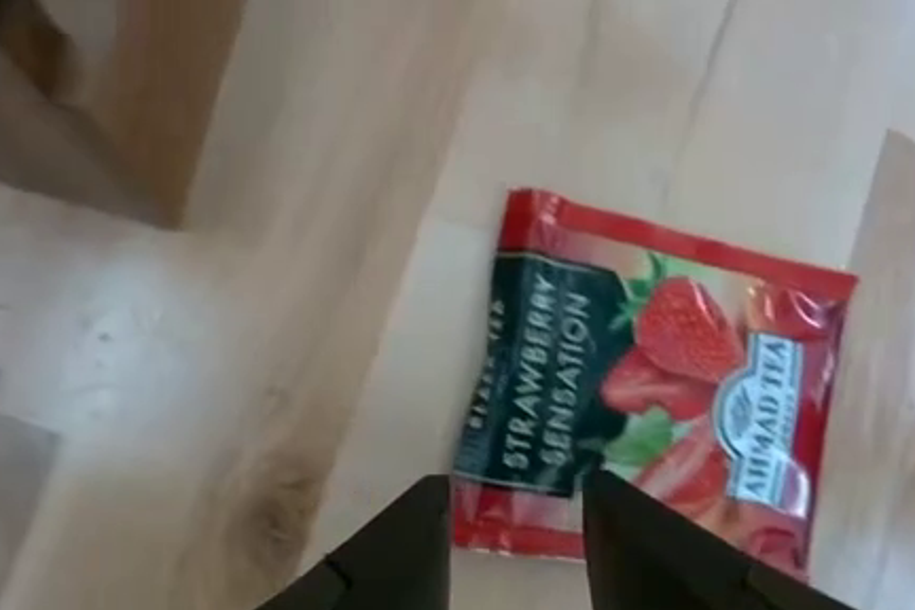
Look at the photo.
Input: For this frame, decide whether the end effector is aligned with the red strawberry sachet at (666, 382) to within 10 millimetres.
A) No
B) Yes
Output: A
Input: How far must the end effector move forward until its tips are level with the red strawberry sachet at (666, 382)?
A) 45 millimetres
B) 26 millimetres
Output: B
